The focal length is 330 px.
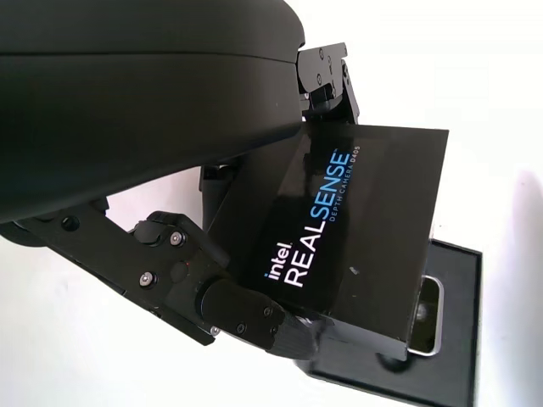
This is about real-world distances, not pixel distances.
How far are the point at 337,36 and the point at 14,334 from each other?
1.003ft

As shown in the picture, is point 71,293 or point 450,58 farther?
point 450,58

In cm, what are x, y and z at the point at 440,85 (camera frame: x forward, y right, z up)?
(26.7, 13.7, 9.3)

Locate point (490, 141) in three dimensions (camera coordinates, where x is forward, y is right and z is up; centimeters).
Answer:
(25.3, 16.9, 4.5)

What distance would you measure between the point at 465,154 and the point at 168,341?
9.59 inches

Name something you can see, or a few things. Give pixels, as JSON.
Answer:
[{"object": "lid", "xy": [356, 230]}]

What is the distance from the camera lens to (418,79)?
0.27 metres

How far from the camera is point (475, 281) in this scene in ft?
0.71

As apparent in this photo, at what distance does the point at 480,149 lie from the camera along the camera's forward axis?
0.25 m

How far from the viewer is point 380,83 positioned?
0.27 m

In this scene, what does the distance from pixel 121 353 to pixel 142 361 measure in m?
0.01

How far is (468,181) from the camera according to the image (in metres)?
0.24

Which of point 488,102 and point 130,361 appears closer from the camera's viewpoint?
point 130,361

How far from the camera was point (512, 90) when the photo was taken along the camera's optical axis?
267mm

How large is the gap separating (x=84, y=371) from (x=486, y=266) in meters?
0.26

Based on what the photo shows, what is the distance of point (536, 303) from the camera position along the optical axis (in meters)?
0.22

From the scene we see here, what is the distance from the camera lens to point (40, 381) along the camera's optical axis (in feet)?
0.59
